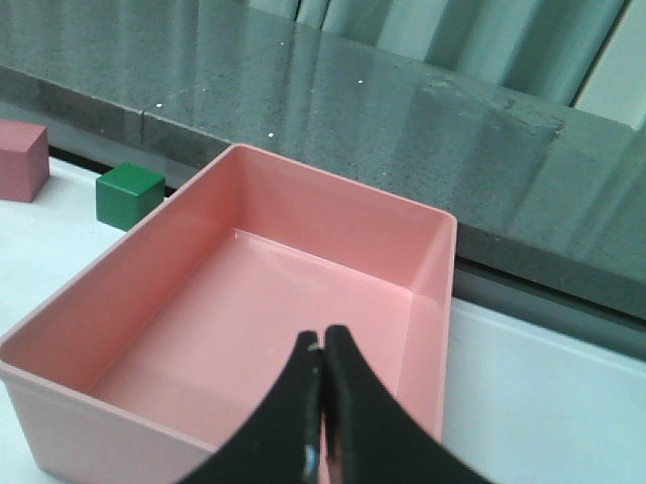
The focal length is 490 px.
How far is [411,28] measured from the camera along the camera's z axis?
98.5 cm

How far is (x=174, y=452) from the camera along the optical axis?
0.247 meters

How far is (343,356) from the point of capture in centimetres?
9.7

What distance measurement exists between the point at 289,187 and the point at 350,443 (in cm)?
44.1

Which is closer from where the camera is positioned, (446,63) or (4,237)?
(4,237)

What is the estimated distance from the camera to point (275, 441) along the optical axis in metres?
0.071

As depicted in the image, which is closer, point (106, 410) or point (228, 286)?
point (106, 410)

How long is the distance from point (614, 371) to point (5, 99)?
711 millimetres

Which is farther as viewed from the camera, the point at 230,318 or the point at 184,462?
the point at 230,318

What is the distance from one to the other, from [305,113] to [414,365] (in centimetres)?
37.6

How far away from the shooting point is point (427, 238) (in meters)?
0.491

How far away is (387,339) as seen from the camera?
0.457 metres

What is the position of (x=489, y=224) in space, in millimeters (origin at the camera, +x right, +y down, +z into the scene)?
(163, -7, 497)

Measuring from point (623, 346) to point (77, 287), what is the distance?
20.31 inches

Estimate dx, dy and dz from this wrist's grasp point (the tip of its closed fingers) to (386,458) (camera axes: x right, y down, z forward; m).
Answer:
(0.007, -0.002, -0.051)

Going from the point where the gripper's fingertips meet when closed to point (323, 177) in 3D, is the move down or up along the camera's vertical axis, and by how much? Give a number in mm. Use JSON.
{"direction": "up", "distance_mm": 85}

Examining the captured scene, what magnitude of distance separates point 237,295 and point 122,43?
0.450 metres

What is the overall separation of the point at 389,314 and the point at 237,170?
0.210 m

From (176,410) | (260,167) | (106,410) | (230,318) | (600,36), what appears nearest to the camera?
(106,410)

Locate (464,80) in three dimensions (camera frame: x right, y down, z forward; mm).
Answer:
(266, -293, 959)

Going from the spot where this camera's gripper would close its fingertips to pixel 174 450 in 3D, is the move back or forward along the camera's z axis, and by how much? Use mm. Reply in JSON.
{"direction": "forward", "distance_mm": 128}

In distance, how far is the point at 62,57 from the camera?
60.0 centimetres

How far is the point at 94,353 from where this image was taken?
1.129 feet

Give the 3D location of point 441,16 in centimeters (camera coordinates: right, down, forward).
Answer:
(22.2, -41.7, 96.6)

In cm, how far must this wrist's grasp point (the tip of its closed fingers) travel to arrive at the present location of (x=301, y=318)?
34.0

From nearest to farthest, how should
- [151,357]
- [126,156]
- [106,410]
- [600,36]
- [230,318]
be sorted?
1. [106,410]
2. [151,357]
3. [230,318]
4. [126,156]
5. [600,36]

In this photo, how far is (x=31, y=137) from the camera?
0.504m
